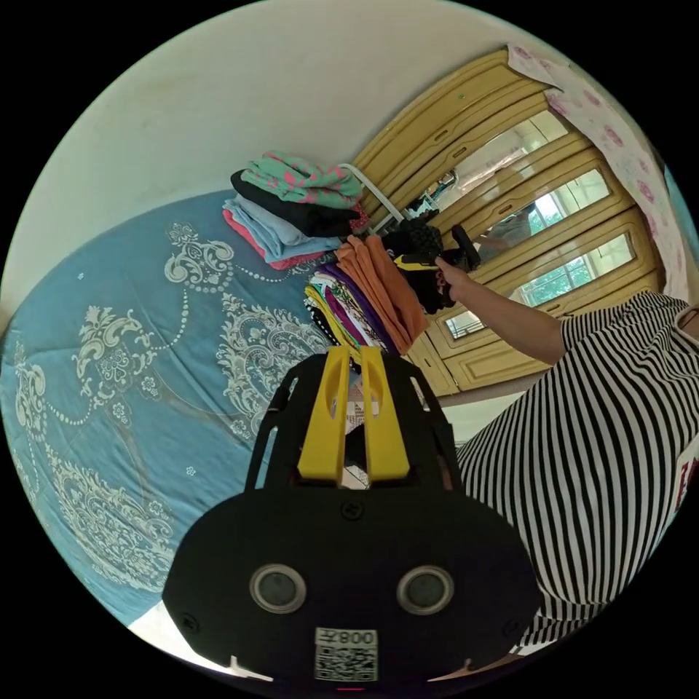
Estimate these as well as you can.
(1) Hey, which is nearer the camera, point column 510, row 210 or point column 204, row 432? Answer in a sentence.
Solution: Point column 204, row 432 is nearer the lens.
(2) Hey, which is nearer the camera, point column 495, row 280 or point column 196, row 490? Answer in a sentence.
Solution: Point column 196, row 490 is nearer the lens.
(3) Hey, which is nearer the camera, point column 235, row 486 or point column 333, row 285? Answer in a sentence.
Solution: Point column 235, row 486 is nearer the lens.
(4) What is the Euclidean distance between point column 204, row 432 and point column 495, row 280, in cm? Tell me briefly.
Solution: approx 211.1 centimetres
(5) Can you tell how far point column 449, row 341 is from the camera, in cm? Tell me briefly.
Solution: Roughly 194.0 centimetres.
